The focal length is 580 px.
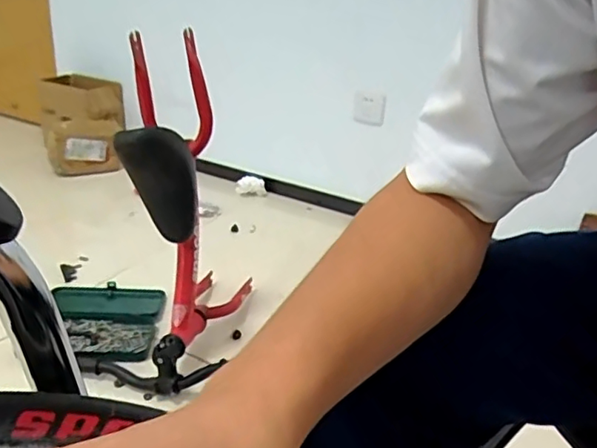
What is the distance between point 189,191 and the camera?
39.81 inches

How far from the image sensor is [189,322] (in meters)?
1.09

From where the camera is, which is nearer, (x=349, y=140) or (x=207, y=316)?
(x=207, y=316)

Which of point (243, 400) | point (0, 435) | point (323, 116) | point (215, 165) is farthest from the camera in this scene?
point (215, 165)

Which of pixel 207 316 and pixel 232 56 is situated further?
pixel 232 56

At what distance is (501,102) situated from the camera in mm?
309

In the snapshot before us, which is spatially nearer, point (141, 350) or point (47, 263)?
point (141, 350)

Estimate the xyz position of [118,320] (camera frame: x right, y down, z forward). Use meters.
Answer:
(-0.366, 0.197, 1.185)

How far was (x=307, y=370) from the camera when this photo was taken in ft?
0.77

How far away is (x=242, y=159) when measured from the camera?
1577 mm

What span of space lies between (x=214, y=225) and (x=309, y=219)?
298mm

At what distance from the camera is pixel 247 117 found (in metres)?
1.47

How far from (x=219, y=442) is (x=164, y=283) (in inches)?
46.46

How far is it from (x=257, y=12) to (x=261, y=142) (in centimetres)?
36.7

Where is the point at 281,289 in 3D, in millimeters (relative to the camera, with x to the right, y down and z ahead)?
(-42, 160, 1415)

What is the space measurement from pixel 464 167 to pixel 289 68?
1198 mm

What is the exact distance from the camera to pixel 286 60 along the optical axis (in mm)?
1440

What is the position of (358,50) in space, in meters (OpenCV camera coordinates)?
(0.159, -0.455, 1.530)

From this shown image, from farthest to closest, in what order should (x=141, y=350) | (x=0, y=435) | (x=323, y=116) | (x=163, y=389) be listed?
(x=323, y=116) > (x=141, y=350) > (x=163, y=389) > (x=0, y=435)

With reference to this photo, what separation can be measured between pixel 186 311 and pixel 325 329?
86.5cm

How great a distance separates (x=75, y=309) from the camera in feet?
4.01

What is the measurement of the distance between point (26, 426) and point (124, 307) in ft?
3.31

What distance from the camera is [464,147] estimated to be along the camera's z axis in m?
0.33
